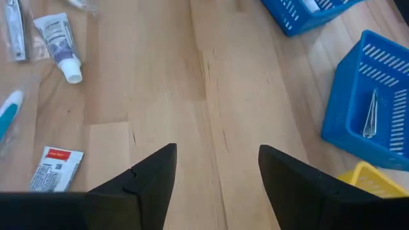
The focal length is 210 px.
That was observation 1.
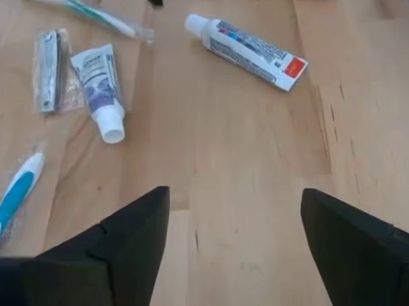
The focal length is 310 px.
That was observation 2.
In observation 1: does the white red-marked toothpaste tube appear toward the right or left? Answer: left
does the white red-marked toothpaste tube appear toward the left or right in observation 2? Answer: right
